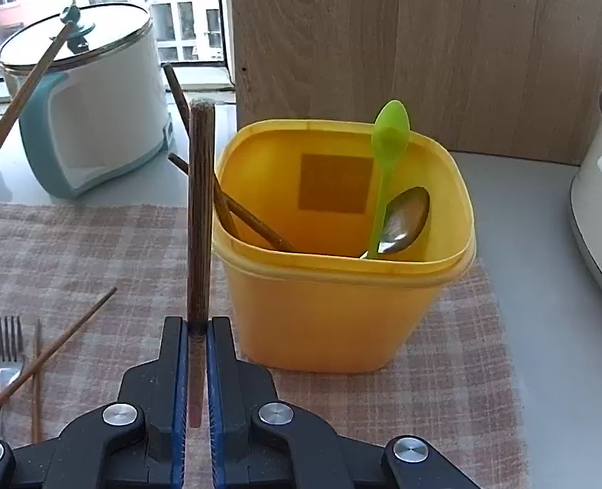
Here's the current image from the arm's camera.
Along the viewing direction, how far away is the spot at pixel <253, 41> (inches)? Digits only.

16.2

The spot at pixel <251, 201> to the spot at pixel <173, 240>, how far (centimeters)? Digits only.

12.4

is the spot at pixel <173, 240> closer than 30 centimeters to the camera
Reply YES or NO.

NO.

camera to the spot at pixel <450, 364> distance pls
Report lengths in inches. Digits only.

12.5

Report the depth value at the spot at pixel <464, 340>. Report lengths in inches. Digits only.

13.0

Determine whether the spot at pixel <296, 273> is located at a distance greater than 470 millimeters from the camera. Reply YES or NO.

NO.

